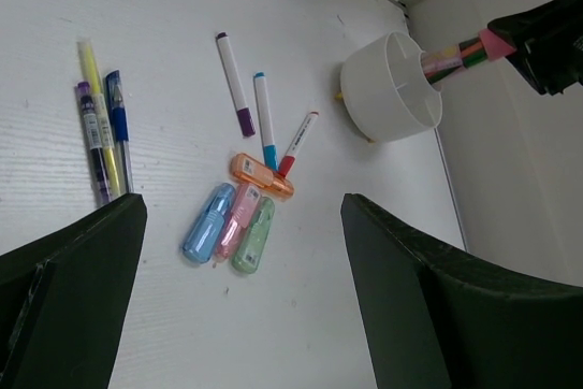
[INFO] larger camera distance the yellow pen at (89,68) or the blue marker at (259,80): the blue marker
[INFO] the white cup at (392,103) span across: 10.7 cm
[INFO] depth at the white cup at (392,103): 54.0 cm
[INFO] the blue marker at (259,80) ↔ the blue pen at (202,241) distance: 21.4 cm
